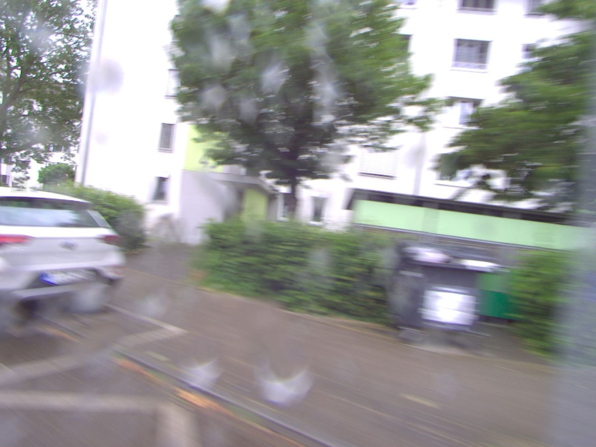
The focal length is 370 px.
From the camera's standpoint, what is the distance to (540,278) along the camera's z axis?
6.34 meters

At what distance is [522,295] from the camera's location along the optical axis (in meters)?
6.34

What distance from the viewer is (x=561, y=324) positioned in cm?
572

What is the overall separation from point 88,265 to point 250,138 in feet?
16.1

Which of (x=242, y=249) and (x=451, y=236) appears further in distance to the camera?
(x=451, y=236)

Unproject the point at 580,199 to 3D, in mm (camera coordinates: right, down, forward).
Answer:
(7164, -588, 9341)

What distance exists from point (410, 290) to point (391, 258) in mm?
918

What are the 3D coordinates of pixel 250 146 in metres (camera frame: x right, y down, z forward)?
(-1.30, -1.98, 9.94)

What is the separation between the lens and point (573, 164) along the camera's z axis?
7028mm

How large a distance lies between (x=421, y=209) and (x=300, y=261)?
9.76ft

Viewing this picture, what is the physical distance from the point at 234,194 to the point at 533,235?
12806mm

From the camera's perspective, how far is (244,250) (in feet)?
23.3

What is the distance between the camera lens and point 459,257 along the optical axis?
523cm

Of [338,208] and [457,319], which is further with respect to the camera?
[338,208]

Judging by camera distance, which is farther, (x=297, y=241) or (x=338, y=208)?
(x=338, y=208)

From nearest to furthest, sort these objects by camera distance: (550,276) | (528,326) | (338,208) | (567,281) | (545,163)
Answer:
(567,281) → (550,276) → (528,326) → (545,163) → (338,208)

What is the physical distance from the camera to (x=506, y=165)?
315 inches

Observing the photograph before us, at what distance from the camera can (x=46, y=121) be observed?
2416cm

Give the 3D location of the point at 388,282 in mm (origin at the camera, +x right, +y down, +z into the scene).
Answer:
(1494, 950, 6077)

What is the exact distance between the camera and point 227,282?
722cm

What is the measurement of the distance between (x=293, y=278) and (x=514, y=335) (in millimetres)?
4116

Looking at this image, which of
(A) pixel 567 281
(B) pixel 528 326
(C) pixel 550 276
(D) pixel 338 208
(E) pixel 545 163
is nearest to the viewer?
(A) pixel 567 281

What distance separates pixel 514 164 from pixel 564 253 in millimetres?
2236
